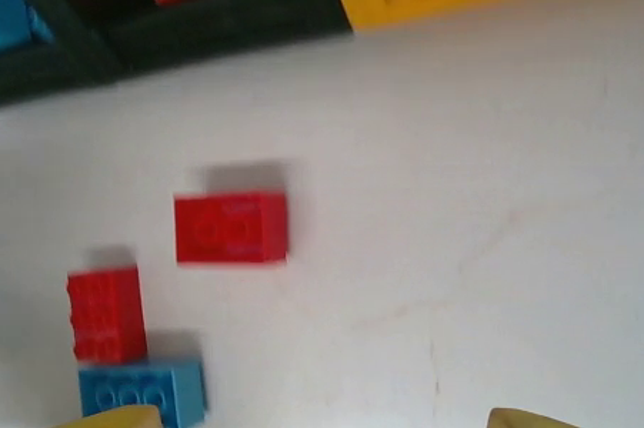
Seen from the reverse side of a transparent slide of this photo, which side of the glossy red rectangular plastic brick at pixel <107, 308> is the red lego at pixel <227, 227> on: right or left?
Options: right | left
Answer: left
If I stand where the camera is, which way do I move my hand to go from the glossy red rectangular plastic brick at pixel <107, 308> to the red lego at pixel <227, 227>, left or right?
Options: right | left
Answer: right
